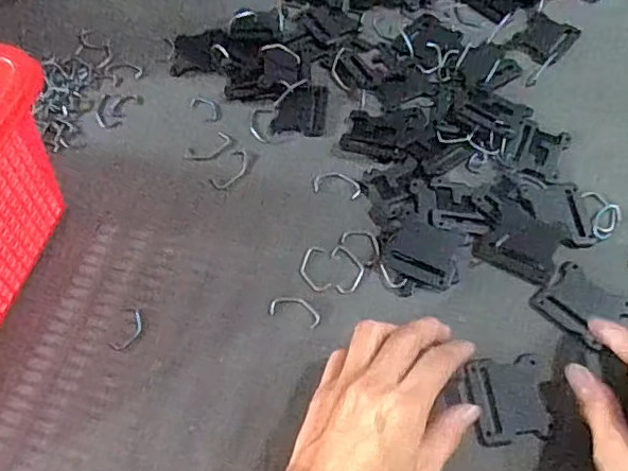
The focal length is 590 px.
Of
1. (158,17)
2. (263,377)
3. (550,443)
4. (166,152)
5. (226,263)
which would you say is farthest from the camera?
(158,17)

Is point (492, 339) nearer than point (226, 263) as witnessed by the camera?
Yes

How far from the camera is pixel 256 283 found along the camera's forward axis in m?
0.404

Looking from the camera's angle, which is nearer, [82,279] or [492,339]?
[492,339]

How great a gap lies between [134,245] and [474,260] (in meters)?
0.242

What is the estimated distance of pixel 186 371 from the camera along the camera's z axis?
1.233 feet

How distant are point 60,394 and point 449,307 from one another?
0.255 m

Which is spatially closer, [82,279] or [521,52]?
[82,279]

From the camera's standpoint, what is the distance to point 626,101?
46.7 centimetres

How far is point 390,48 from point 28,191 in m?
0.314

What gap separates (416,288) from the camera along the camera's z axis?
15.48 inches

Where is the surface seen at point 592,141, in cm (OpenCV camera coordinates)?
(21.3, -7.2, 44.9)

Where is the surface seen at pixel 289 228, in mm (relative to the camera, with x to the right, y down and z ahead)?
(-18, -5, 427)

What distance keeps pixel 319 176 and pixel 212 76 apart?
14.6 centimetres

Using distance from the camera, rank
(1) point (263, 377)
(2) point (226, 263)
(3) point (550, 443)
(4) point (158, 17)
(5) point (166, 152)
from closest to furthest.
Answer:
(3) point (550, 443)
(1) point (263, 377)
(2) point (226, 263)
(5) point (166, 152)
(4) point (158, 17)

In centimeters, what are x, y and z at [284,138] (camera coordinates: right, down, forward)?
(-2.3, -7.8, 47.6)

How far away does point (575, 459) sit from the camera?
1.075 feet

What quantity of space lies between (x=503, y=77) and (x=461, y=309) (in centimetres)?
20.8

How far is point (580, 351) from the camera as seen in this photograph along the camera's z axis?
0.364 metres

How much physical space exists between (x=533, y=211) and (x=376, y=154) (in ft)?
0.405

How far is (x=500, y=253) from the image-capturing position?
39.9 centimetres

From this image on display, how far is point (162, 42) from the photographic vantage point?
550 millimetres

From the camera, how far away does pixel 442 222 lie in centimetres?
41.2
